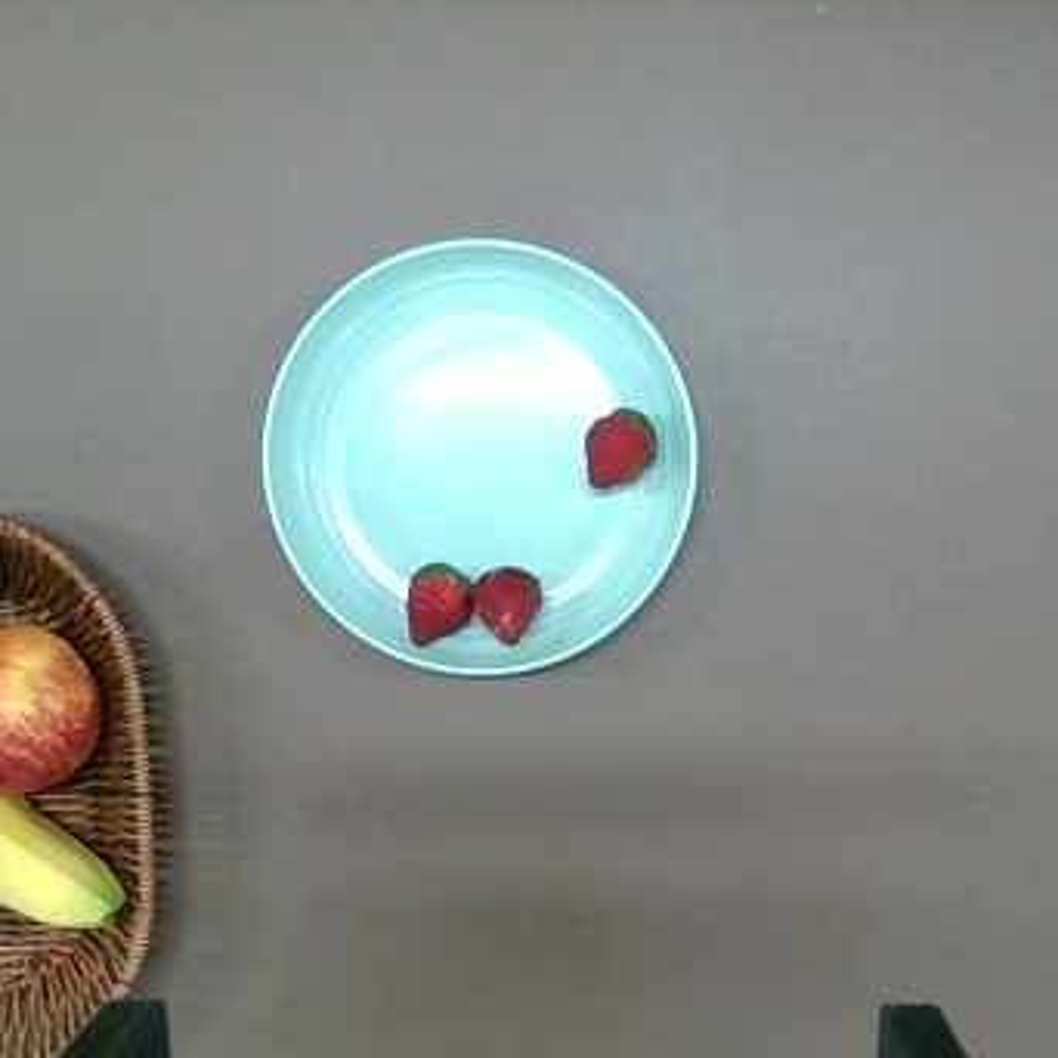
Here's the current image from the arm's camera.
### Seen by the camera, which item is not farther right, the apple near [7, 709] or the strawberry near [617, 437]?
the apple

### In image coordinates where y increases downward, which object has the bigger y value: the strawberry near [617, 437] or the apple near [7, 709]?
the apple

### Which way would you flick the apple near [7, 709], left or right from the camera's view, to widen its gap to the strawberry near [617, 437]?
left

